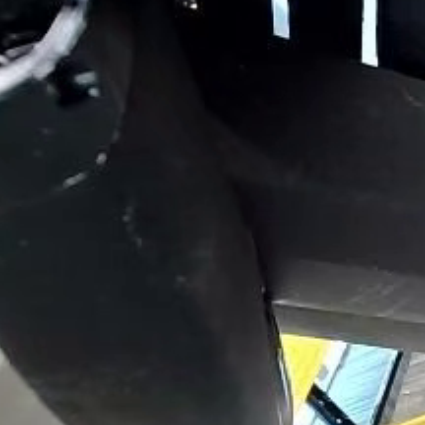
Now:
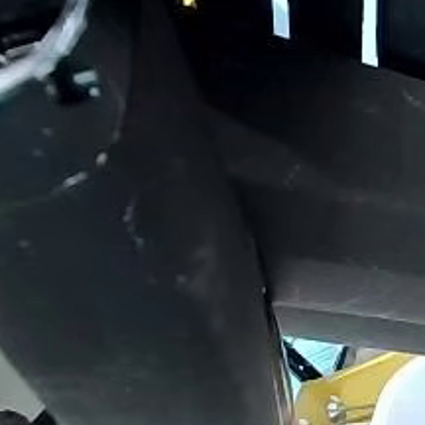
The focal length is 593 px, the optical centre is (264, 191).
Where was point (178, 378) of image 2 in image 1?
on the gripper
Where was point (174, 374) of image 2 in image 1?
on the gripper
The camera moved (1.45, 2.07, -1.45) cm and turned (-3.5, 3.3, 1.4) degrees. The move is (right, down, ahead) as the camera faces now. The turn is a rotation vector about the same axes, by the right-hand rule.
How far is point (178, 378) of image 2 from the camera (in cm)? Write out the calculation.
Same point in image 1: it moves with the camera, so can't triangulate
Depth by eye ≈ 7.0 cm
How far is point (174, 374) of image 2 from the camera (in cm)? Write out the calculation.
Same point in image 1: it moves with the camera, so can't triangulate
Depth by eye ≈ 7.0 cm
